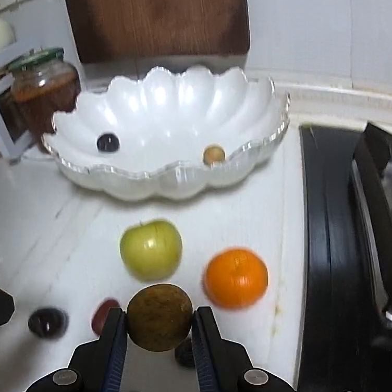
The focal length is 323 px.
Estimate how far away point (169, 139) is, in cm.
40.5
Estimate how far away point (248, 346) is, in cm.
20.2
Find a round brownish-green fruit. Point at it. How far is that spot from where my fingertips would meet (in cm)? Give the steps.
Where the fingertips would meet: pixel (161, 318), depth ≈ 12.9 cm
Round brownish-green fruit: pixel (159, 324), depth ≈ 11.3 cm
Forward = object depth − fingertip depth = 11.3 − 12.9 = -1.6 cm
Right of the fingertips ≈ -0.1 cm
Down from the fingertips ≈ -0.2 cm
Straight-line distance = √(forward² + right² + down²) = √((-1.6)² + (-0.1)² + (-0.2)²) = 1.6 cm
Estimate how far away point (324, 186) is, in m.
0.299
